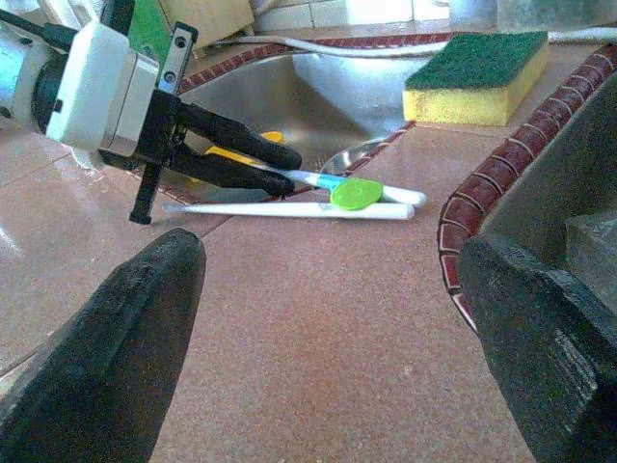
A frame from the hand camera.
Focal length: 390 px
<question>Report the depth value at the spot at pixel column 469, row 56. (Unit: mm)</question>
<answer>260</answer>
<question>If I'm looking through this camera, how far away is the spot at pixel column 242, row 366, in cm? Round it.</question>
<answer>14</answer>
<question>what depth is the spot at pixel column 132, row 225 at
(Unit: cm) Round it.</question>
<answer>25</answer>
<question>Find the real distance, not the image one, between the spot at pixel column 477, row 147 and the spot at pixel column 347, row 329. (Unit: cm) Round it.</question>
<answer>14</answer>
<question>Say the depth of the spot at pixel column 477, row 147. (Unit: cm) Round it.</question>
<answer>21</answer>
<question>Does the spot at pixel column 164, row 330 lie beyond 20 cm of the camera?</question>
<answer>no</answer>
